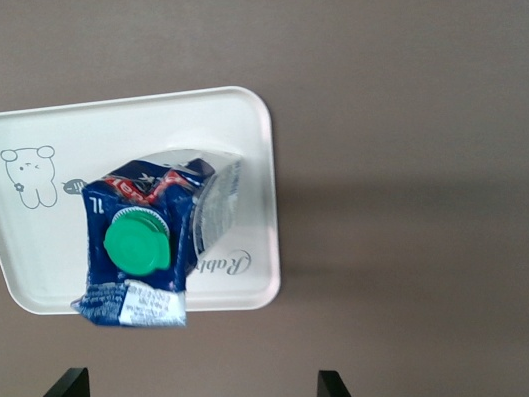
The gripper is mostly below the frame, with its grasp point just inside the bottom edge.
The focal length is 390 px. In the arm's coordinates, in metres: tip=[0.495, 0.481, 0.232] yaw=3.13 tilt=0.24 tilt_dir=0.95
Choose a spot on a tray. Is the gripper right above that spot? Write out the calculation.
Tray: at (74, 142)
Spot straight below the gripper: (252, 226)
Offset right in the image ≈ -0.179 m
Offset up in the image ≈ 0.083 m
Image right, in the arm's axes = (cos(yaw), sin(yaw)) = (cos(3.13), sin(3.13)) = (-1.000, 0.012)
Image up, in the arm's axes = (-sin(yaw), cos(yaw)) = (-0.012, -1.000)
Move = offset right × image right + offset up × image up = -0.179 × (-1.000, 0.012) + 0.083 × (-0.012, -1.000) = (0.178, -0.085) m
New position = tip + move = (0.495, 0.481) + (0.178, -0.085) = (0.673, 0.396) m
Length of the move = √(0.178² + (-0.085)²) = 0.197 m
Lined up (within 0.02 m)? 0.197 ≥ 0.02, so no
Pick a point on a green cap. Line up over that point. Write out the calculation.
Green cap: at (136, 238)
Spot straight below the gripper: (252, 226)
Offset right in the image ≈ -0.044 m
Offset up in the image ≈ 0.047 m (measured in the arm's xy plane; from this camera angle, the point appears below the landing spot)
Image right, in the arm's axes = (cos(yaw), sin(yaw)) = (cos(3.13), sin(3.13)) = (-1.000, 0.012)
Image up, in the arm's axes = (-sin(yaw), cos(yaw)) = (-0.012, -1.000)
Move = offset right × image right + offset up × image up = -0.044 × (-1.000, 0.012) + 0.047 × (-0.012, -1.000) = (0.043, -0.048) m
New position = tip + move = (0.495, 0.481) + (0.043, -0.048) = (0.538, 0.433) m
Length of the move = √(0.043² + (-0.048)²) = 0.064 m
Lined up already (within 0.02 m)? 0.064 ≥ 0.02, so no
